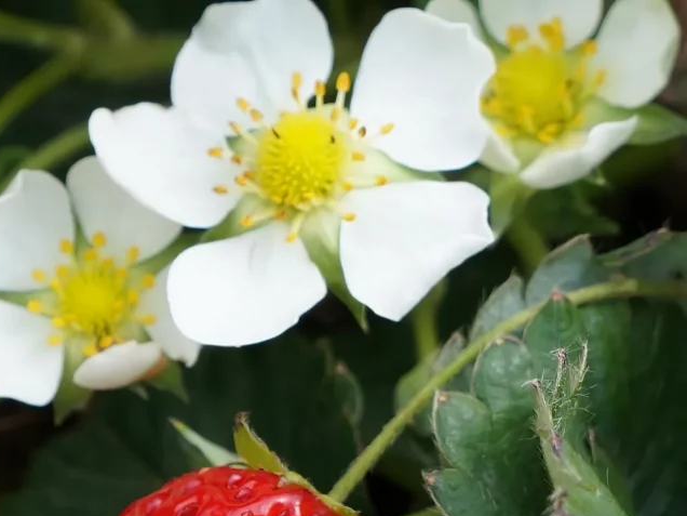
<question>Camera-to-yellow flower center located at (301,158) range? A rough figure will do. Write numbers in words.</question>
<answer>thirteen centimetres</answer>
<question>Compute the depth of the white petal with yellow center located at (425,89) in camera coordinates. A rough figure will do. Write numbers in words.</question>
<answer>thirteen centimetres</answer>
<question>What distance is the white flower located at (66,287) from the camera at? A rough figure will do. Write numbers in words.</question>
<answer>fourteen centimetres</answer>
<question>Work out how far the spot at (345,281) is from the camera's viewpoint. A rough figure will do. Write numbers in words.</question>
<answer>thirteen centimetres</answer>
